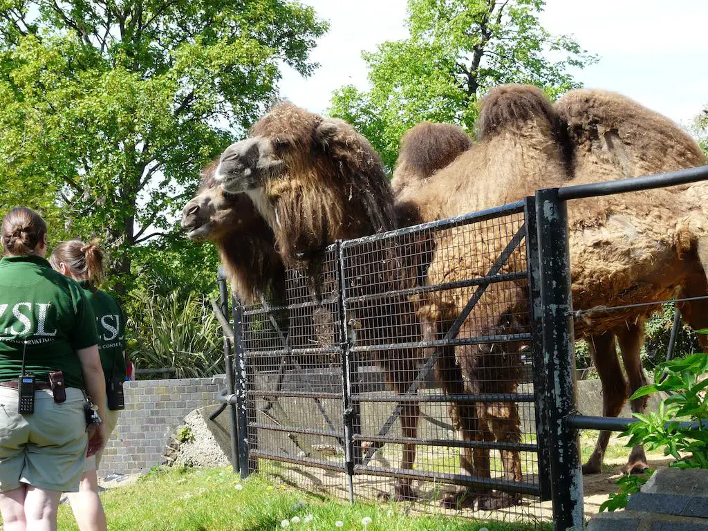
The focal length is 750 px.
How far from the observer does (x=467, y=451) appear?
4.95 metres

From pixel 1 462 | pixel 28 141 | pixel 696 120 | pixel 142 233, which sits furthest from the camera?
pixel 696 120

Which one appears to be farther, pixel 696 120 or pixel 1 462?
pixel 696 120

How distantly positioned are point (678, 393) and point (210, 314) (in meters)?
15.2

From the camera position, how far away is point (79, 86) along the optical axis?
19.2 metres

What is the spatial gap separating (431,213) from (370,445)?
1.84 m

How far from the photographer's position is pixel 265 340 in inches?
256

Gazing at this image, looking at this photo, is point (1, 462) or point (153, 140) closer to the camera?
point (1, 462)

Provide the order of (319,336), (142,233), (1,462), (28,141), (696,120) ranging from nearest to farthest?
(1,462)
(319,336)
(28,141)
(142,233)
(696,120)

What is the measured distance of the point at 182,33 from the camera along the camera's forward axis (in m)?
24.1

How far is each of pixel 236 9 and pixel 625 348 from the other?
20.7 meters

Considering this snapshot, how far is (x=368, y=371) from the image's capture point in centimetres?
529

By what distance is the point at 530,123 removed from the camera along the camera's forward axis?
18.1 ft

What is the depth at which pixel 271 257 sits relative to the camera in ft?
21.0

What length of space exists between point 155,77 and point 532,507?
17040mm

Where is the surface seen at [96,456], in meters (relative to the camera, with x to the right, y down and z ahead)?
(-1.60, 1.19, 4.70)

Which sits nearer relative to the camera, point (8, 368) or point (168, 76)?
point (8, 368)

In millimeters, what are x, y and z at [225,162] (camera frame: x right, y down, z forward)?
(-979, -789, 5758)

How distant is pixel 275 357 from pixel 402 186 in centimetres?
197

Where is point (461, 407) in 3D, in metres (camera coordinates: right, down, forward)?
(0.71, 0.94, 4.97)

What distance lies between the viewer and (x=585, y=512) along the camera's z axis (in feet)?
14.3

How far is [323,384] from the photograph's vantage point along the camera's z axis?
18.5 feet

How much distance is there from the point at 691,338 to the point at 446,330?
11327 millimetres
